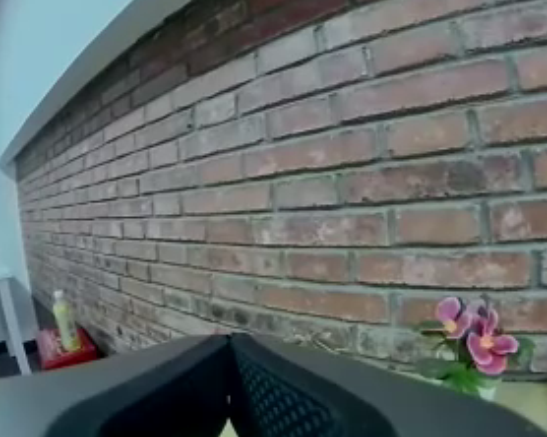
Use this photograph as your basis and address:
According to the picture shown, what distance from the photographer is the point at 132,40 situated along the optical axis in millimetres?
591

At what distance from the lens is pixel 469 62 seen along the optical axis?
12.33 inches

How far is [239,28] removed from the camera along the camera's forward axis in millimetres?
486

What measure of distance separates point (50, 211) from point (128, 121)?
89.2cm

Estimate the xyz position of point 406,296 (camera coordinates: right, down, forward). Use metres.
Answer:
(0.186, 0.109, 0.402)

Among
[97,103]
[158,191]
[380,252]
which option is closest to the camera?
[380,252]

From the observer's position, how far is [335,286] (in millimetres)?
460

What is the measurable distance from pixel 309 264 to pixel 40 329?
2328 mm

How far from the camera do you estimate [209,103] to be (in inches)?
21.68

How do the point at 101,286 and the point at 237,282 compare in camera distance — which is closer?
the point at 237,282

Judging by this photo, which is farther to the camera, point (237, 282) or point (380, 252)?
point (237, 282)

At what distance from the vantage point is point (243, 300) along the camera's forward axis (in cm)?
57.0

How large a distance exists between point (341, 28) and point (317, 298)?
0.417 metres

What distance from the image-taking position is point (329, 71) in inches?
16.25

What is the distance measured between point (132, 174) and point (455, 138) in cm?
72.1

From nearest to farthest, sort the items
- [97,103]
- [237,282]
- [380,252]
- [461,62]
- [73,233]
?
1. [461,62]
2. [380,252]
3. [237,282]
4. [97,103]
5. [73,233]

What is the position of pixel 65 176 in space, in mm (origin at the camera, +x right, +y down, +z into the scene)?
(-849, -165, 1038)

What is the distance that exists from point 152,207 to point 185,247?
0.150 m

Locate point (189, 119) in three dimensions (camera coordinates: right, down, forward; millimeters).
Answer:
(-174, -210, 587)

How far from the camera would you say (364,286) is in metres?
0.435

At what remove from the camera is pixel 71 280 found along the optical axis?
113.5 centimetres

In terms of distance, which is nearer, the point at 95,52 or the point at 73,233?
the point at 95,52

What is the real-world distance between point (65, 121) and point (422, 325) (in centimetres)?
131.8
